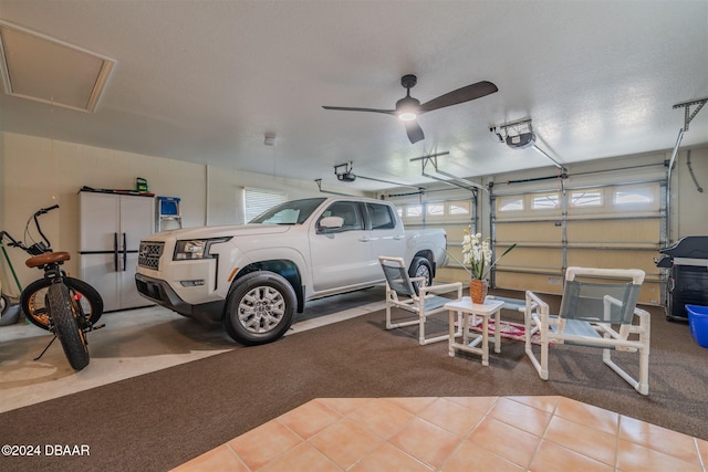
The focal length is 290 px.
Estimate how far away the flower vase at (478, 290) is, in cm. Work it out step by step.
Edge pixels: (478, 279), (478, 304)
Actual size: about 25.5 cm
Size in pixels = 304 - 279 = 25 px
Depth = focal length * actual size / size in pixels = 290 * 25.5 / 25 = 295.8 cm
